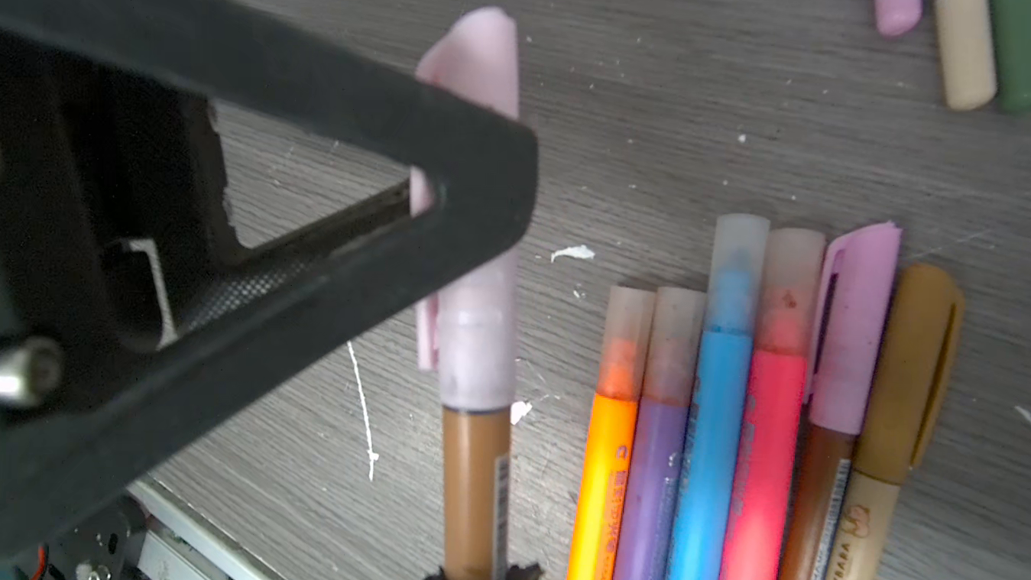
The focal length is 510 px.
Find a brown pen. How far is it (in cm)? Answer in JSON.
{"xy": [922, 335], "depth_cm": 14.3}
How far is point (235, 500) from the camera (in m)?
0.253
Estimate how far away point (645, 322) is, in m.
0.175
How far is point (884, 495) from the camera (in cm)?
14.5
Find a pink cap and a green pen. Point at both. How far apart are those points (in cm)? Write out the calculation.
Pink cap: at (861, 258), depth ≈ 15.0 cm
Green pen: at (1019, 45), depth ≈ 14.1 cm
Offset across the image ≈ 6.6 cm
Depth offset = 15.0 - 14.1 = 0.9 cm
Total distance = √(offset across the image² + depth offset²) = √(6.6² + 0.9²) = 6.7 cm
